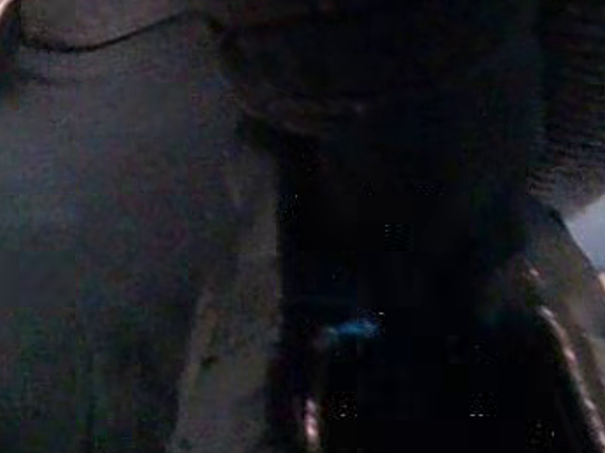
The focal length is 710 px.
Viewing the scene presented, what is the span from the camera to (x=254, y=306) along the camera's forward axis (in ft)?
0.206

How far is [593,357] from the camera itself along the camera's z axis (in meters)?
0.062

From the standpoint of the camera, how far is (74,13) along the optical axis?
0.364 ft

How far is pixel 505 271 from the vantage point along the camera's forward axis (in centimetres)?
6.6

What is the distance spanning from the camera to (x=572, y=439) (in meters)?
0.061

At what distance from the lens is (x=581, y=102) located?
7.1 centimetres

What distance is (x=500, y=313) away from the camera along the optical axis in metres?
0.065
